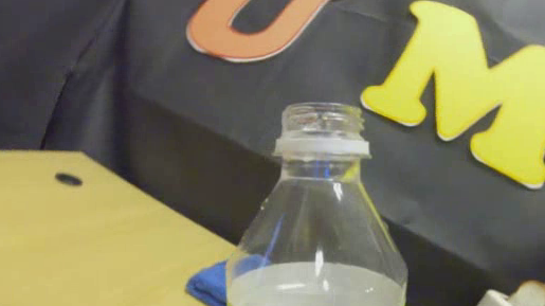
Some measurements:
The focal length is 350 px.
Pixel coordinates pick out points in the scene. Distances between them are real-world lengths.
Question: Say how far pixel column 86, row 189 is from pixel column 290, row 194. Answer in a sentence.
Answer: They're about 581 mm apart.

Question: pixel column 420, row 108 further than 800 mm from cam
Write 1 for yes and 0 for no.
Answer: 0

Question: How far back from the lens is pixel column 294, row 164? Tell me briefly.
Answer: 104 mm from the camera.

Question: Pixel column 205, row 293 is how far from the camera? Tell me briefly.
Answer: About 353 mm.

Question: Let me know whether pixel column 290, row 194 is farther from the camera than 56 mm. Write 1 for yes and 0 for no.
Answer: 1

Question: What depth would a depth sensor at the camera report for pixel column 86, row 189? Answer in a sentence.
Answer: It's about 561 mm away.

Question: Any idea how far pixel column 138, row 250 is from pixel column 205, row 293? Tell me briefly.
Answer: About 136 mm, straight-line.

